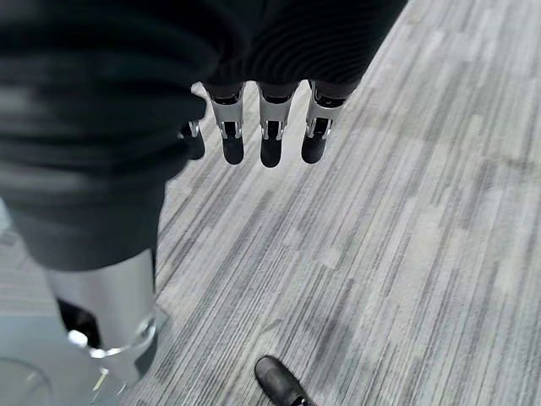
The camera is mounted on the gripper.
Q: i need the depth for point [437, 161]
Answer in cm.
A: Roughly 66.3 cm.
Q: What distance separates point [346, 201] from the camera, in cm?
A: Roughly 65.8 cm.
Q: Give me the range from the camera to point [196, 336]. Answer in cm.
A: Roughly 59.0 cm.
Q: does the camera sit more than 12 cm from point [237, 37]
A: No.
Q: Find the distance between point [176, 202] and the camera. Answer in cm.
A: Roughly 71.9 cm.
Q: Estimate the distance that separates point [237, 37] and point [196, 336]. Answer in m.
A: Roughly 0.623 m.
